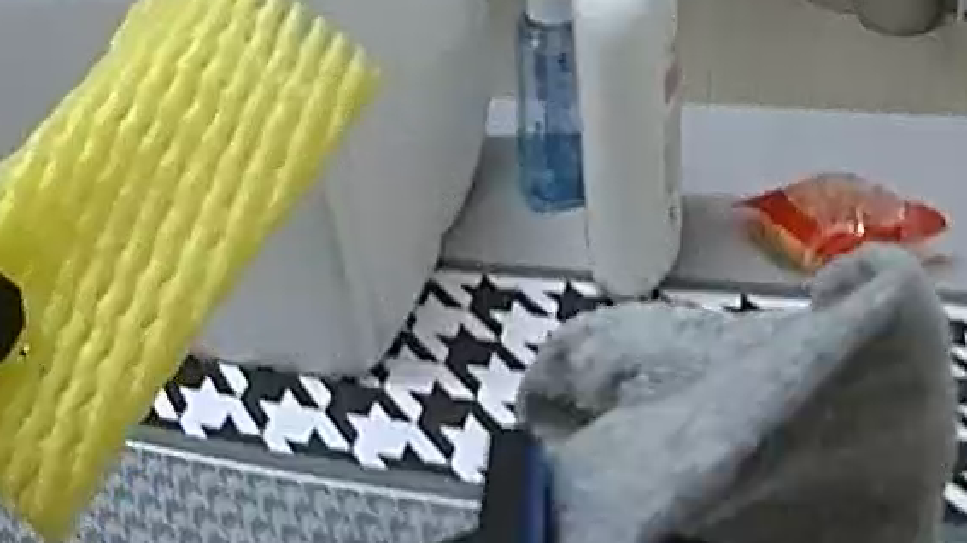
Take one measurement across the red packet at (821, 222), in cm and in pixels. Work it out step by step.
Actual span ≈ 7.6 cm
Edges: (751, 235), (928, 203)
Span in the image = √((928 − 751)² + (235 − 203)²) = 180 px
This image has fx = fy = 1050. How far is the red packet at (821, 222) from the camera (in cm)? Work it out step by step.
Distance = focal length × actual span ÷ span in the image = 1050 × 7.6 ÷ 180 = 44.3 cm
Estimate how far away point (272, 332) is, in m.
0.377
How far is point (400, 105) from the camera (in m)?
0.386
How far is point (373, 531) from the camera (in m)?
0.317
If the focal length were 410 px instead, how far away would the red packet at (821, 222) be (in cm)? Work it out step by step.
Distance = focal length × actual span ÷ span in the image = 410 × 7.6 ÷ 180 = 17.3 cm
